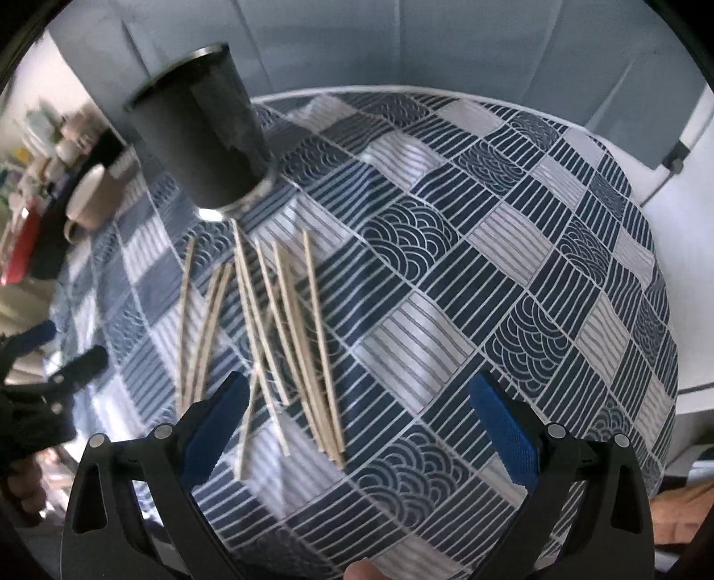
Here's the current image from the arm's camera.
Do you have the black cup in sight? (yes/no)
Yes
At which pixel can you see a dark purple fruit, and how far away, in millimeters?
Dark purple fruit not found
